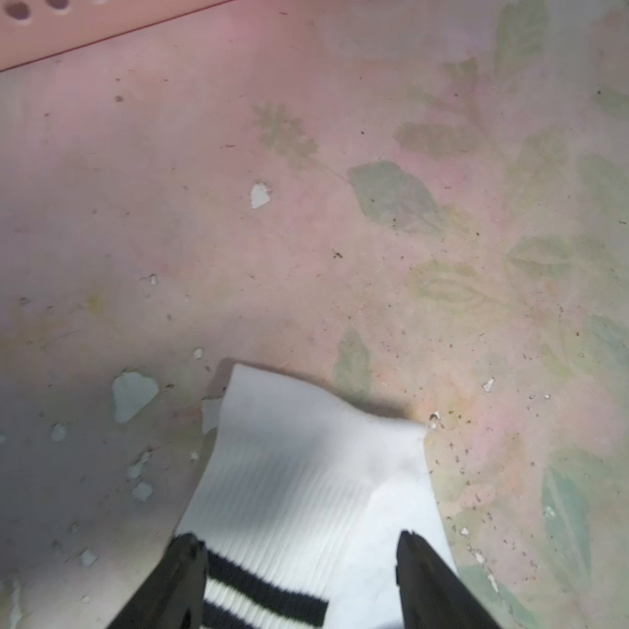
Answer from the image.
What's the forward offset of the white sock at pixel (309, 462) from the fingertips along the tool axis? 0.052 m
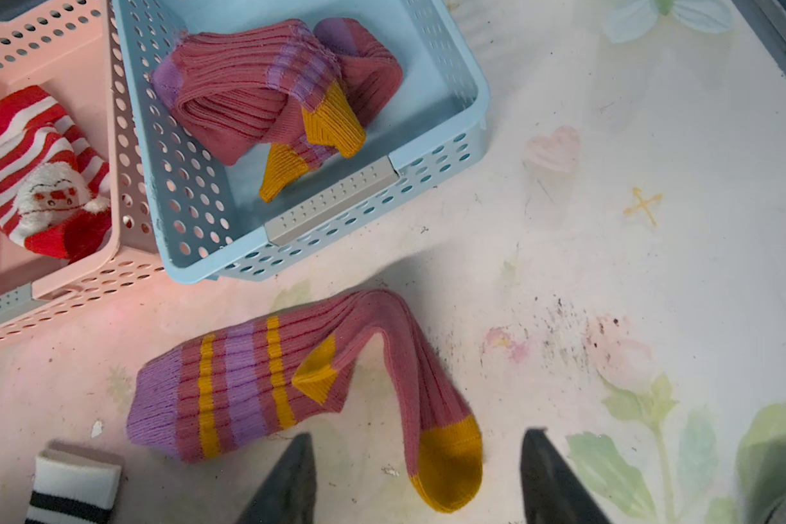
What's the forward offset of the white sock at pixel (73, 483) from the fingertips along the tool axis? 0.131 m
